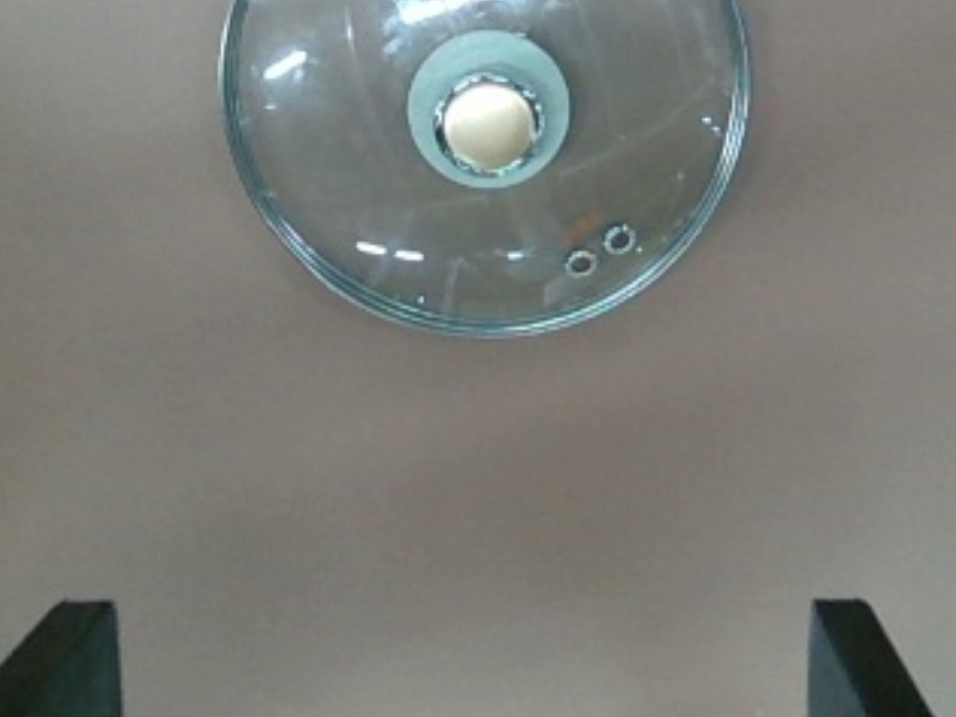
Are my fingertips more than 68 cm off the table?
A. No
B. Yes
A.
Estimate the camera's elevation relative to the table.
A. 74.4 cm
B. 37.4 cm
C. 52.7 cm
C.
